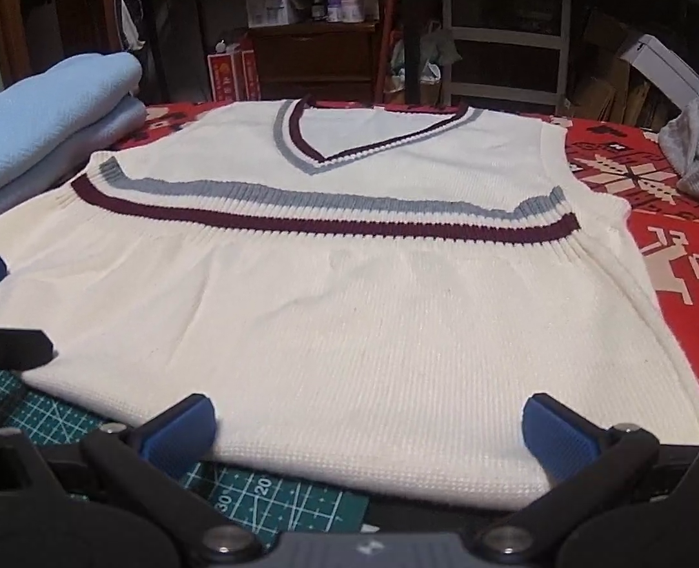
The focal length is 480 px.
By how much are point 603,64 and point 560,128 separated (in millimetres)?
1213

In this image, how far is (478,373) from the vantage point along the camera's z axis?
168 mm

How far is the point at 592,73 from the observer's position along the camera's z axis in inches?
52.38

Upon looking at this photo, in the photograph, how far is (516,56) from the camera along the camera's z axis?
1.482 m

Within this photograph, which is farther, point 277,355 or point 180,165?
point 180,165

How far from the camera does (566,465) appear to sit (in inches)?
3.99

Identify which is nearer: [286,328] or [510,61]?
[286,328]

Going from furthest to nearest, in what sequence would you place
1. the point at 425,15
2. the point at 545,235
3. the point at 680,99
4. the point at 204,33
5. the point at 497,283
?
1. the point at 204,33
2. the point at 425,15
3. the point at 680,99
4. the point at 545,235
5. the point at 497,283

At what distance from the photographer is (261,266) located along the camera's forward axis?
23.2 cm

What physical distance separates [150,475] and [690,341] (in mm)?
215

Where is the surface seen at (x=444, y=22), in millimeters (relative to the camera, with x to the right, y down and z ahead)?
(329, -927, 1496)

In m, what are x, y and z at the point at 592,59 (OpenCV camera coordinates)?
(0.812, -0.760, 1.333)

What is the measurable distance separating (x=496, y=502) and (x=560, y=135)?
35.1 cm

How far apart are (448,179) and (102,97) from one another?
365mm

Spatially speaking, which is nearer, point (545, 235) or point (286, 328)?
point (286, 328)

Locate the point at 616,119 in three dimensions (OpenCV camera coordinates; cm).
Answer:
(79.8, -49.6, 121.7)

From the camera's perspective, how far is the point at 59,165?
386 millimetres

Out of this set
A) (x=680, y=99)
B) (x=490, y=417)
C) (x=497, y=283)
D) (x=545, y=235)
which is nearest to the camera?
(x=490, y=417)

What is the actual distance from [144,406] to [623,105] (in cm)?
146.8

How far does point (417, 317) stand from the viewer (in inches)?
7.61

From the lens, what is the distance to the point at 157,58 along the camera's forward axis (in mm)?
1860

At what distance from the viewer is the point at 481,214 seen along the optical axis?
25.9 cm

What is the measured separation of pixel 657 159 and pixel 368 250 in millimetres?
304
